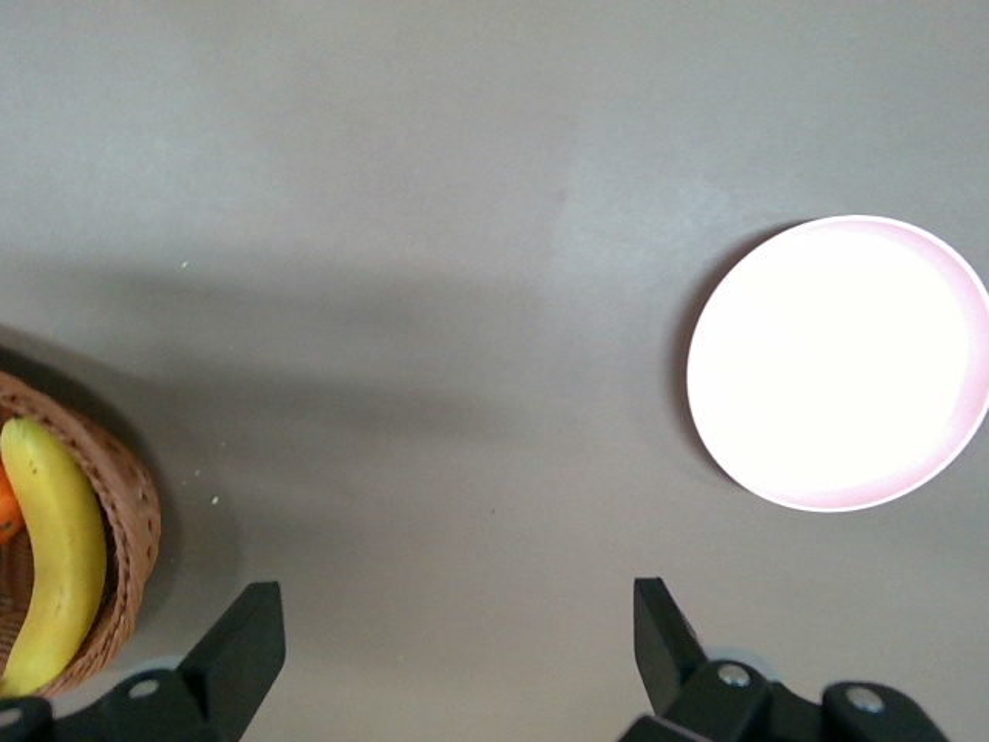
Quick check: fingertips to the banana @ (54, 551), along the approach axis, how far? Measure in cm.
24.3 cm

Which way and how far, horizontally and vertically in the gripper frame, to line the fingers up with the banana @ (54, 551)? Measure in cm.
29.6 cm left, 9.2 cm down

